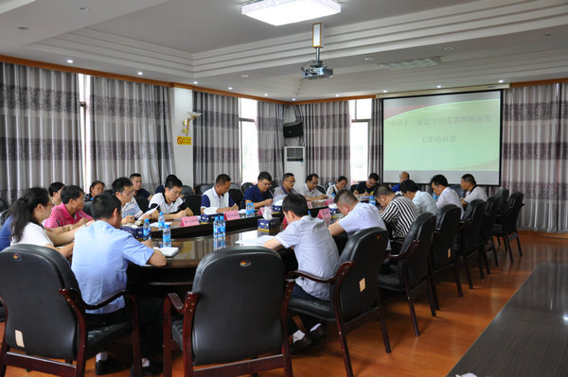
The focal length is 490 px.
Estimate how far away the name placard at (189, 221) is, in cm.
558.4
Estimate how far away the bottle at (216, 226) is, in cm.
453.2
